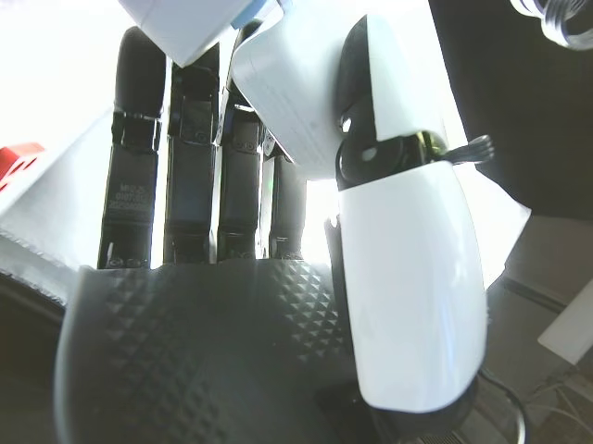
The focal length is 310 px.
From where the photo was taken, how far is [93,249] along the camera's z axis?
0.433 metres

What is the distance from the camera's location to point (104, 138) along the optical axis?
0.379 metres

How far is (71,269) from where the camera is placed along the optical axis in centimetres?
43.6
